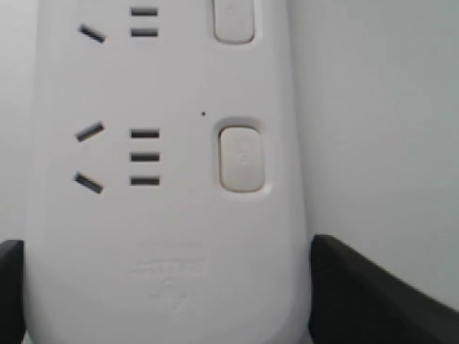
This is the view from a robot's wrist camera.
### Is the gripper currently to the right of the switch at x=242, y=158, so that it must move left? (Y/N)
N

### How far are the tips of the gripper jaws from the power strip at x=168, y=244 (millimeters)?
About 18 millimeters.

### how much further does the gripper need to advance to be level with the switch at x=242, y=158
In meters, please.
0.007 meters ahead.

